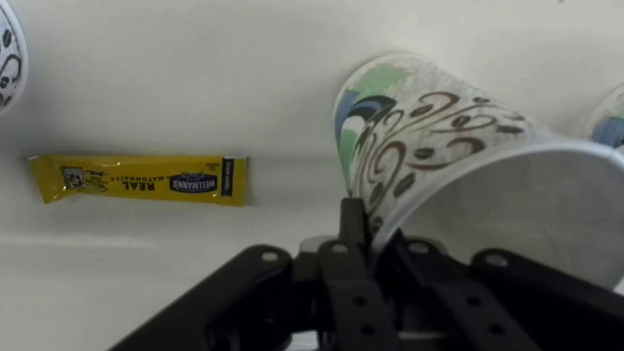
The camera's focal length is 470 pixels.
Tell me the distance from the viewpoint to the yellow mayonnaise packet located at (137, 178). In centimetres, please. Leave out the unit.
24.6

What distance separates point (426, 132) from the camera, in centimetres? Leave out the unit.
15.7

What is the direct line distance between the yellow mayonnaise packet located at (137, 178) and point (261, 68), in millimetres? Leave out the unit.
89

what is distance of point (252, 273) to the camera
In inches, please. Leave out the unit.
4.5

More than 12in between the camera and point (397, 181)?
no

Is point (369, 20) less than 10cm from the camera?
no

